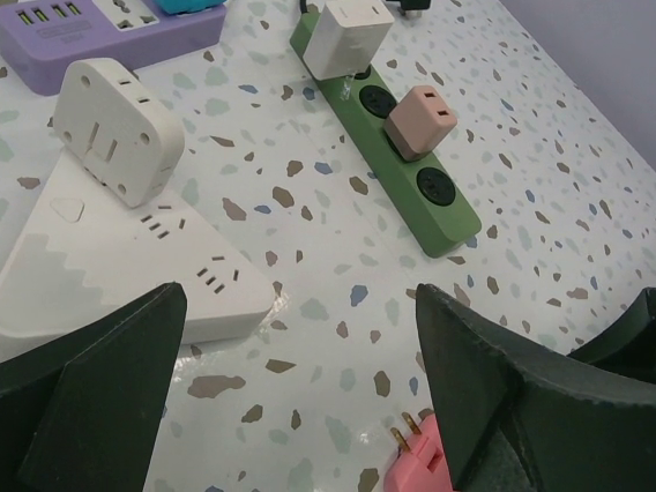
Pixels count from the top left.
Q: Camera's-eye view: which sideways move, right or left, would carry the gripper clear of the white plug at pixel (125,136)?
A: right
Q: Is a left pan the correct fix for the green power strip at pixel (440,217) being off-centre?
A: no
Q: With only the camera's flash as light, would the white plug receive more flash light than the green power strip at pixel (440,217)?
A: yes
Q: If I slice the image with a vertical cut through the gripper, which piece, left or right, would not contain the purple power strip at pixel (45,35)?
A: right
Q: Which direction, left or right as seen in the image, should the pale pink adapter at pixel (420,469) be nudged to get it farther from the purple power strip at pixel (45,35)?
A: right
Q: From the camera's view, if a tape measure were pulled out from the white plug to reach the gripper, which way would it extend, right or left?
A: right
